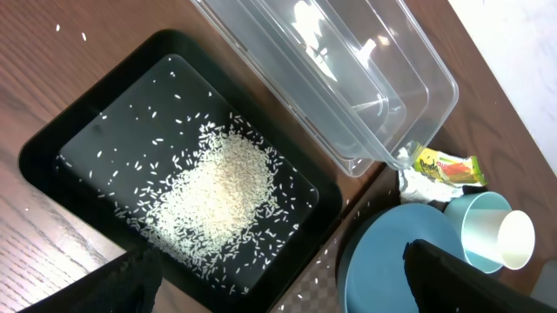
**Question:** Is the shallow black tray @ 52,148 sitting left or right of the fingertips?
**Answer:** My answer: left.

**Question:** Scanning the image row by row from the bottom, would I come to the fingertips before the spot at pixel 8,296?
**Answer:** No.

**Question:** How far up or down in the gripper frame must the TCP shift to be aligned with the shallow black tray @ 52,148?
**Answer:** Shift 34mm down.

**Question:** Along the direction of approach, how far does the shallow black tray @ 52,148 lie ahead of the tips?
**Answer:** The shallow black tray @ 52,148: 165mm.

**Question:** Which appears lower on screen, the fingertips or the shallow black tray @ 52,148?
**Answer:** In the image, the fingertips appear lower than the shallow black tray @ 52,148.

